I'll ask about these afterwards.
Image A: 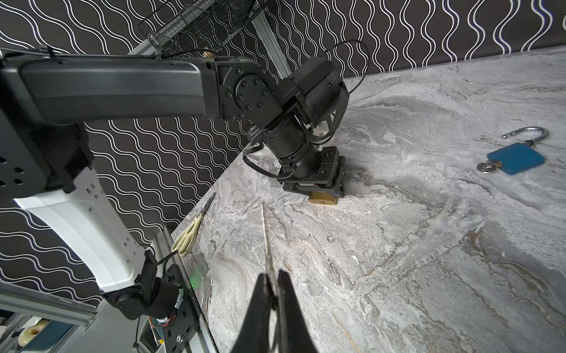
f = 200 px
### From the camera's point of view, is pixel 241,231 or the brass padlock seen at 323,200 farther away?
pixel 241,231

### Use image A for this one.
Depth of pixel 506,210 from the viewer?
243 millimeters

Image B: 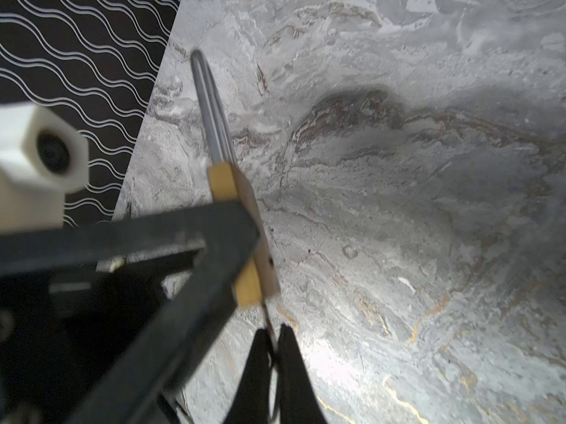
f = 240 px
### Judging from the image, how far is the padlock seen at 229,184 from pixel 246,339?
240 millimeters

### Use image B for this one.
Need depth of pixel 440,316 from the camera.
187 millimeters

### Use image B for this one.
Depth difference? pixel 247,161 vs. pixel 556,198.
142 millimeters

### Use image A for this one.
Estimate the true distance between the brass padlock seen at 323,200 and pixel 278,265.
141 millimeters

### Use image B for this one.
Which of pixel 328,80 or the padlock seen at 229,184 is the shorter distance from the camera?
the padlock seen at 229,184

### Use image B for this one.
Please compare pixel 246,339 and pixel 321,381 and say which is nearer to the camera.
pixel 321,381

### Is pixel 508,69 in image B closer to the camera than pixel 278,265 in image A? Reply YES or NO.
YES

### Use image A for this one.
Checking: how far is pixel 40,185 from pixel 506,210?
545 millimeters

